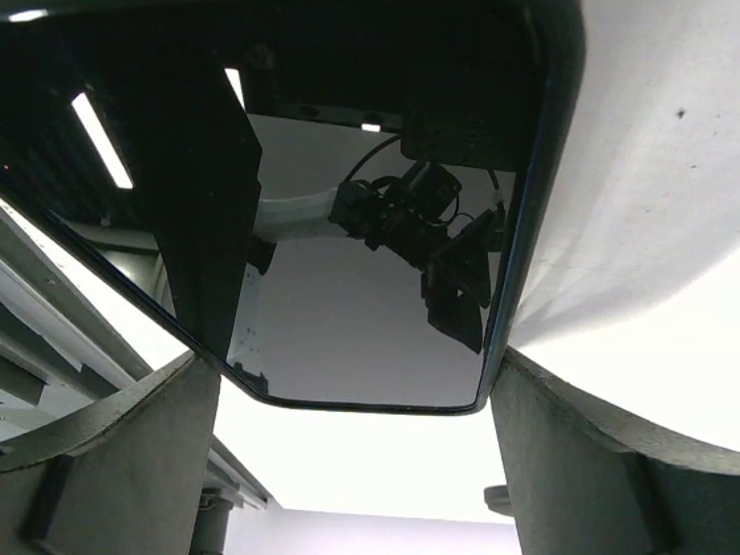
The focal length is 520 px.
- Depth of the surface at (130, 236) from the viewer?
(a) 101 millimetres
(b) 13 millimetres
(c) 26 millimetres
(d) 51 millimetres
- (a) 101 millimetres
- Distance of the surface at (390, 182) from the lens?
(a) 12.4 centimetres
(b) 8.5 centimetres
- (b) 8.5 centimetres
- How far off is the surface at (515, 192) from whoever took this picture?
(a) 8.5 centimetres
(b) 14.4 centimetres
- (a) 8.5 centimetres
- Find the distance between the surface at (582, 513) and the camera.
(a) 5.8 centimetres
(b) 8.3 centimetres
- (b) 8.3 centimetres
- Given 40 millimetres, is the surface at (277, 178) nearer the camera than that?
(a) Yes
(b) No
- (b) No
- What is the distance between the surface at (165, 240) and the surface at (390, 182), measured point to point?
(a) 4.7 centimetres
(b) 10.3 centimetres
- (a) 4.7 centimetres
